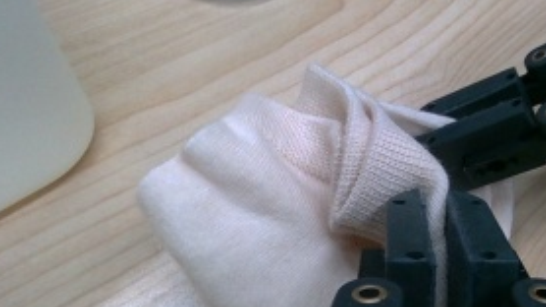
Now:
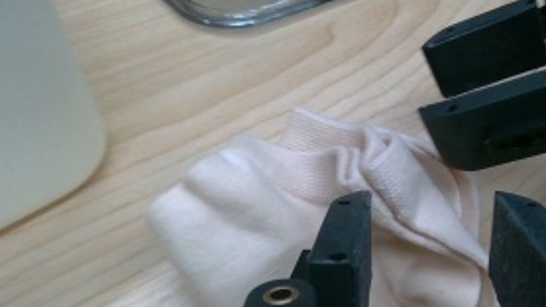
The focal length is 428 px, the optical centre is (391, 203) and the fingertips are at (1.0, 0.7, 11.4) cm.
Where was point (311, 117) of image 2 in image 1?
[328, 76]
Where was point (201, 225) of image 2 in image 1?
[201, 204]
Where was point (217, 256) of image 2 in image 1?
[219, 240]
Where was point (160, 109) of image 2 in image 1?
[154, 86]
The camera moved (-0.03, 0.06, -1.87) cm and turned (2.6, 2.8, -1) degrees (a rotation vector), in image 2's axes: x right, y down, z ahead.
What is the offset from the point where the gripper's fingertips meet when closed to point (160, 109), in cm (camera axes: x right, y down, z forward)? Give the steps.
In image 1: (154, 86)
Lens distortion: small
Without the rotation = (154, 86) rotated by (-2.6, -2.8, 1) degrees = (131, 99)
Disparity in x = 131 - 160 = -29 px
Pixels from centre = 131 - 391 = -260 px
Depth = (focal length * move right - pixels from centre * move ahead) / disparity = (428 * (-0.03) - (-260) * (-1.87)) / (-29) = (-12.84 - 486.2) / (-29) = -499.04 / (-29) = 17.2 cm
Right of the camera = (x - centre x) * depth / focal length = (160 - 391) * 17.2 / 428 = -9.3 cm
Down from the camera = (y - centre y) * depth / focal length = (109 - 203) * 17.2 / 428 = -3.8 cm
Offset = (right, down, depth) - fingertips = (-9.3, -3.8, 17.2) - (1.0, 0.7, 11.4) = (-10.3, -4.5, 5.8) cm
Between the fingers? no
